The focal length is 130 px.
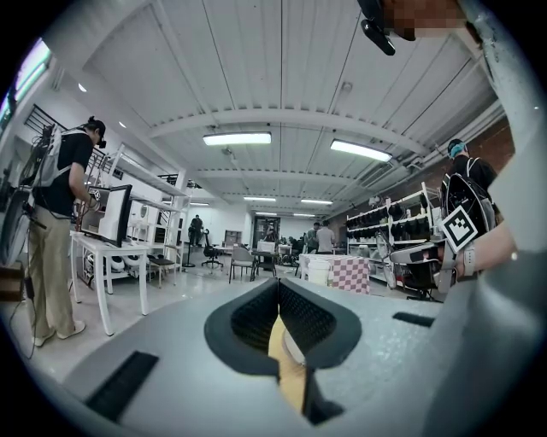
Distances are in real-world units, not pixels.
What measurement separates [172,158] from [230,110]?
193.9 centimetres

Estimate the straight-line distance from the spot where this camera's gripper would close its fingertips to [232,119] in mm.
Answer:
2226

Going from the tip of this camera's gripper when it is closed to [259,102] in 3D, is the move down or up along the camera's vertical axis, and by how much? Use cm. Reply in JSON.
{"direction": "up", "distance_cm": 169.5}

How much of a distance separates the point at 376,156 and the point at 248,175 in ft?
9.870

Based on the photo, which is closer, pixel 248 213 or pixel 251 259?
pixel 251 259

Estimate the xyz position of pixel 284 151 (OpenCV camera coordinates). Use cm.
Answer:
(20.5, -139.5, 259.5)

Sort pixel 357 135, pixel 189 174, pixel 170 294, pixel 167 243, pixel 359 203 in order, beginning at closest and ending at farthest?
pixel 170 294 → pixel 357 135 → pixel 167 243 → pixel 189 174 → pixel 359 203

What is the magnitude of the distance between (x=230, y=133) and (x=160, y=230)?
447.4 cm

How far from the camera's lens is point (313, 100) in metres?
1.391

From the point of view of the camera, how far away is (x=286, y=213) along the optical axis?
4.595m

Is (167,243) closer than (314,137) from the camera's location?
No

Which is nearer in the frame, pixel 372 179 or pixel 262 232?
pixel 372 179

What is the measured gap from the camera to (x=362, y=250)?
3223mm

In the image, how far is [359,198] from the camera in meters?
4.300

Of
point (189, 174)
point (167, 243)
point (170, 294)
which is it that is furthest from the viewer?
point (189, 174)

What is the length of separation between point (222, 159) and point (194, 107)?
1493mm

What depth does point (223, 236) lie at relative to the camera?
4345mm

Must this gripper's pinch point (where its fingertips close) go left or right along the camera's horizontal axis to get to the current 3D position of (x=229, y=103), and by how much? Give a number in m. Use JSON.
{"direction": "left", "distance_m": 0.678}

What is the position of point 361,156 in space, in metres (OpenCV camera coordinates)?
(1.919, -1.329, 2.404)

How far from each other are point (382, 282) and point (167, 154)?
5784 mm

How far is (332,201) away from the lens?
4.470 metres

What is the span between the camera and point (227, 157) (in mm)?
2859

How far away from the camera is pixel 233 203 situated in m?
4.514

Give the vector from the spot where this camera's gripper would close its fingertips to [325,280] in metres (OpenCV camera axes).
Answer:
(0.190, 0.199, 0.346)

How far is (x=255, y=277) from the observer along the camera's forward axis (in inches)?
111.99

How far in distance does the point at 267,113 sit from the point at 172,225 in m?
3.140

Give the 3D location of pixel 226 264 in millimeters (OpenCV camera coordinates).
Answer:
(-1522, 1509, 3767)
